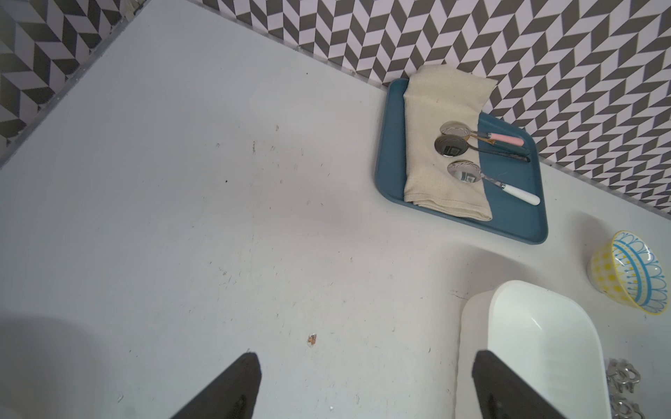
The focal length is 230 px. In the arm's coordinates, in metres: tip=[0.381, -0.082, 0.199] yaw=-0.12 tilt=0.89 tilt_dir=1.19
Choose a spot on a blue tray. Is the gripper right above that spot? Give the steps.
Blue tray: pixel (518, 221)
Going straight down, the gripper lands at: (297, 328)
Gap right in the image ≈ 0.360 m
Gap up in the image ≈ 0.150 m
Image right, in the arm's axes = (cos(yaw), sin(yaw)) = (cos(-0.12), sin(-0.12)) = (0.993, -0.120)
Image up, in the arm's axes = (-sin(yaw), cos(yaw)) = (0.120, 0.993)
Move = gap right · image right + gap up · image up = 0.360 · (0.993, -0.120) + 0.150 · (0.120, 0.993) = (0.375, 0.106) m
Goal = tip + move = (0.381, -0.082) + (0.375, 0.106) = (0.756, 0.024) m
Distance to move = √(0.375² + 0.106²) = 0.390 m
Lined up (within 0.02 m)? 0.390 ≥ 0.02, so no
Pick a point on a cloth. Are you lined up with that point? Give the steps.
Cloth: pixel (446, 95)
Going straight down, the gripper lands at: (297, 328)
Gap right in the image ≈ 0.220 m
Gap up in the image ≈ 0.337 m
Image right, in the arm's axes = (cos(yaw), sin(yaw)) = (cos(-0.12), sin(-0.12)) = (0.993, -0.120)
Image up, in the arm's axes = (-sin(yaw), cos(yaw)) = (0.120, 0.993)
Move = gap right · image right + gap up · image up = 0.220 · (0.993, -0.120) + 0.337 · (0.120, 0.993) = (0.259, 0.308) m
Goal = tip + move = (0.381, -0.082) + (0.259, 0.308) = (0.640, 0.226) m
Distance to move = √(0.259² + 0.308²) = 0.402 m
Lined up (within 0.02 m)? 0.402 ≥ 0.02, so no
